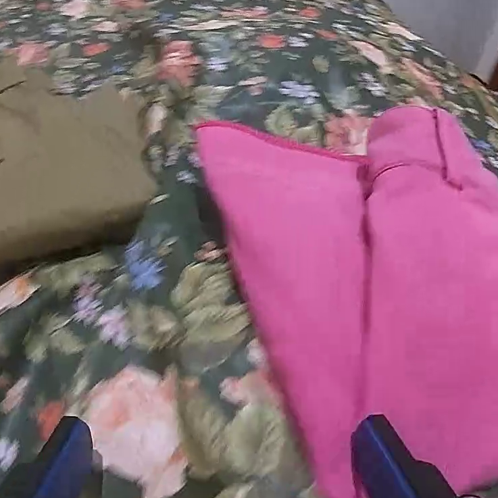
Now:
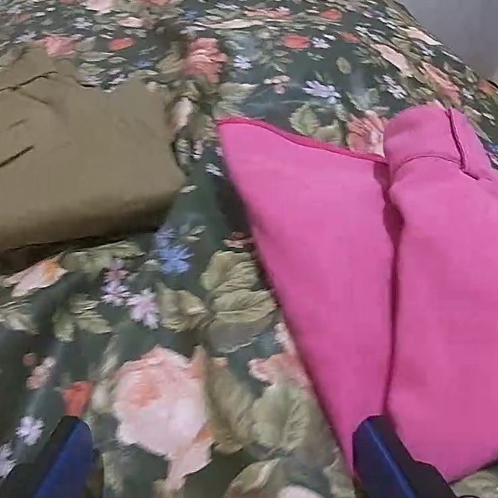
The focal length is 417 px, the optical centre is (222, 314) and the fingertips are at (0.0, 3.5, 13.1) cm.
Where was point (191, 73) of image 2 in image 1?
[164, 77]
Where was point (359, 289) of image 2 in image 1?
[338, 300]
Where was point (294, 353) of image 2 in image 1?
[268, 371]
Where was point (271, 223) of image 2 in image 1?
[247, 229]
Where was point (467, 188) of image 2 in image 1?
[449, 191]
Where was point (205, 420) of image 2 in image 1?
[178, 443]
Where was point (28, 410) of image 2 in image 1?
[2, 433]
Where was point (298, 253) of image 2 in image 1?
[276, 259]
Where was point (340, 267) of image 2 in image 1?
[321, 273]
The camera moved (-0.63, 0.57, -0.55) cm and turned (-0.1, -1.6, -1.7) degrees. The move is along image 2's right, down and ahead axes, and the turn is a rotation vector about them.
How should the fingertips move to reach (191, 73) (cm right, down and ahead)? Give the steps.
In image 1: (164, 77)
Lens distortion: too large to triangulate
Depth ~ 26.8 cm
Right of the camera ~ -2.3 cm
Down from the camera ~ -17.7 cm
From the fingertips = (right, down, depth) - fingertips = (-2.3, -17.7, 26.8) - (0.0, 3.5, 13.1) = (-2.3, -21.2, 13.7) cm
Between the fingers? no
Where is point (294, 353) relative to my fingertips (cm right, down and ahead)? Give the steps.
In image 1: (268, 371)
Lens distortion: small
Corrected for the turn = (268, 371) rotated by (0.1, 1.6, 1.7) degrees = (278, 372)
Disparity in y = 372 - 353 = 19 px
Pixels from centre = 372 - 314 = 58 px
Depth = (focal length * move down - pixels from centre * move ahead) / disparity = (417 * 0.57 - 58 * (-0.55)) / 19 = (237.69 - (-31.9)) / 19 = 269.59 / 19 = 14.2 cm
Right of the camera = (x - centre x) * depth / focal length = (294 - 222) * 14.2 / 417 = 2.5 cm
Down from the camera = (y - centre y) * depth / focal length = (353 - 314) * 14.2 / 417 = 1.3 cm
From the fingertips = (right, down, depth) - fingertips = (2.5, 1.3, 14.2) - (0.0, 3.5, 13.1) = (2.5, -2.2, 1.1) cm
Between the fingers? no
